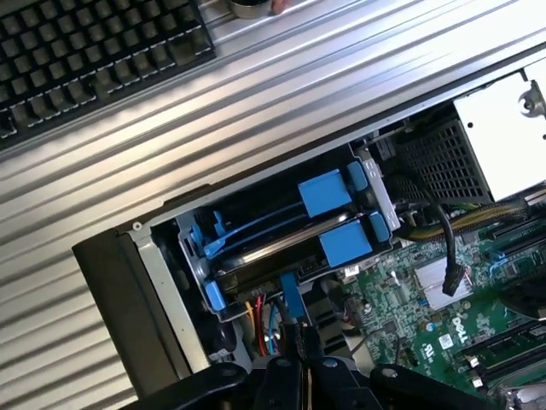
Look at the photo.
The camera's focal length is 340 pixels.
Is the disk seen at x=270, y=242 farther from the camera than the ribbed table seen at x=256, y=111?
No.
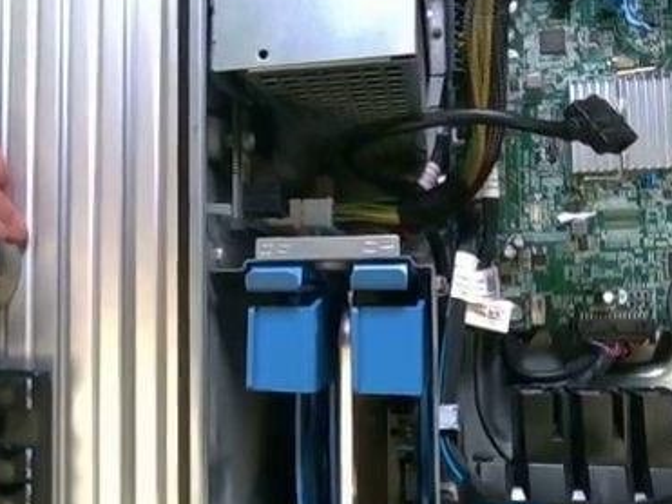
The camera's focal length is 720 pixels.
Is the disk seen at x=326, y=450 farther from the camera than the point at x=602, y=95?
No.
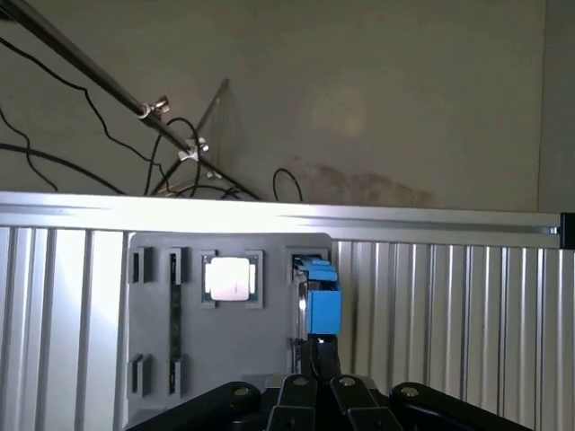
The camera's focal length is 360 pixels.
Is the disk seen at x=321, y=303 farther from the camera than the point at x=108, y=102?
No.
